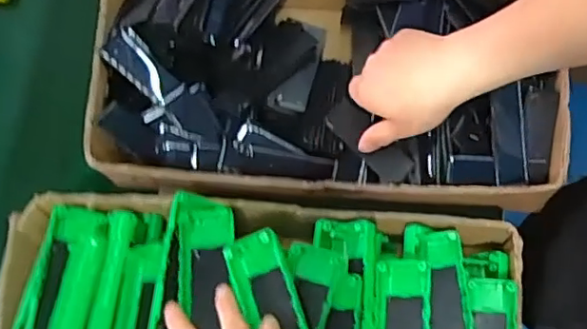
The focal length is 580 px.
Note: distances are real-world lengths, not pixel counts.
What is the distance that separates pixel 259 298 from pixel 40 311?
0.584ft

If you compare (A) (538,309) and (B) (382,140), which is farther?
(B) (382,140)

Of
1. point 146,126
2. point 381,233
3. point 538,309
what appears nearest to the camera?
point 538,309

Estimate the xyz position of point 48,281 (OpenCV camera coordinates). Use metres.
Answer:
(-0.192, 0.096, 0.491)

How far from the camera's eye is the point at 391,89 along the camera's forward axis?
456mm

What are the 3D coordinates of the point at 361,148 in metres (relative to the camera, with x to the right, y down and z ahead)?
(0.062, -0.014, 0.510)

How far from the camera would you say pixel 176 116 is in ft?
1.82

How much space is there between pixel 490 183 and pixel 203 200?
24.3 cm

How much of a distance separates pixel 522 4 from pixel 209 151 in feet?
0.98

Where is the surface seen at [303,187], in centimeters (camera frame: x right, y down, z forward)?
(1.0, 2.1, 50.3)

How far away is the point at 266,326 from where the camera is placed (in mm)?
413

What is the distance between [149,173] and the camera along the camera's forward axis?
0.52 m

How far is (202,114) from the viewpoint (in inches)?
21.90

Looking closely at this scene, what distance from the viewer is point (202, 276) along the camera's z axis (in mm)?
577

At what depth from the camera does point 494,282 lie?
1.452 feet

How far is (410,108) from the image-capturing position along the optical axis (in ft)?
1.47

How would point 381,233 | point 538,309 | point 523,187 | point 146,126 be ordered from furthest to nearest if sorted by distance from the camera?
point 146,126 > point 381,233 > point 523,187 > point 538,309

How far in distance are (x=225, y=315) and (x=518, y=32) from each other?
0.28 m

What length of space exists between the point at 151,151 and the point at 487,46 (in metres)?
0.32

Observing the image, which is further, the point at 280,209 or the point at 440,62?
the point at 280,209

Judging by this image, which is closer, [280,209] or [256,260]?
[256,260]

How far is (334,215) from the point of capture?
489mm

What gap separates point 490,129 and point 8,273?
1.366 feet
